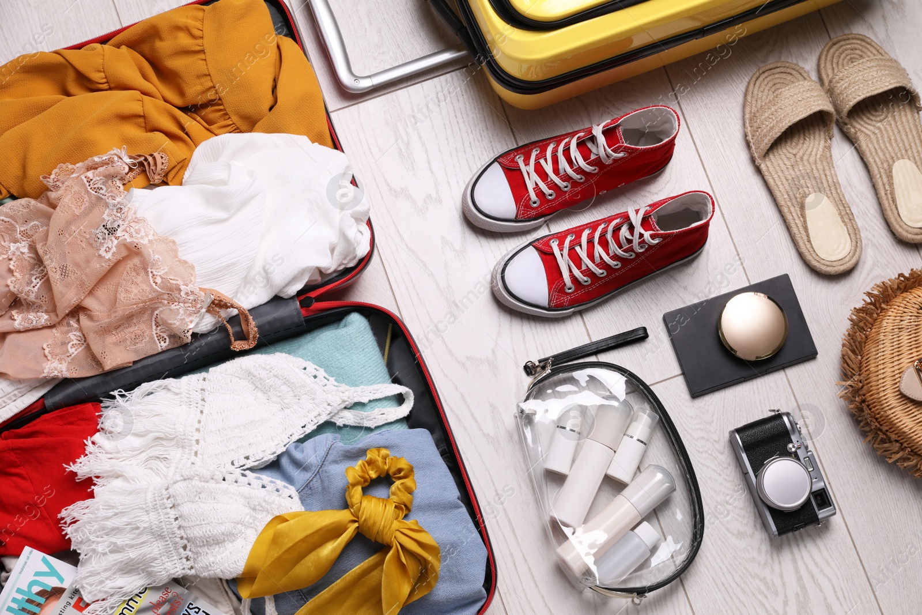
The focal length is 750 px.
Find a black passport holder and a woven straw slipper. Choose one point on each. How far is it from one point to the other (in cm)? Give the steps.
Black passport holder: pixel (717, 357), depth ≈ 81.8 cm
Woven straw slipper: pixel (800, 163), depth ≈ 84.7 cm
Gap in the image plane ≈ 24.0 cm
Depth gap = 84.7 − 81.8 = 2.9 cm
Total distance = √(gap in the image plane² + depth gap²) = √(24.0² + 2.9²) = 24.2 cm
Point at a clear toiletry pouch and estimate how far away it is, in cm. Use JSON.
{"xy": [609, 473], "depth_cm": 76.9}
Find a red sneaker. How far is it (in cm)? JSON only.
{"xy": [601, 255], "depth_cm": 80.4}
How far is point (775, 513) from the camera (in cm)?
78.3
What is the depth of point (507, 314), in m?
0.823
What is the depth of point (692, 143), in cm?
85.9
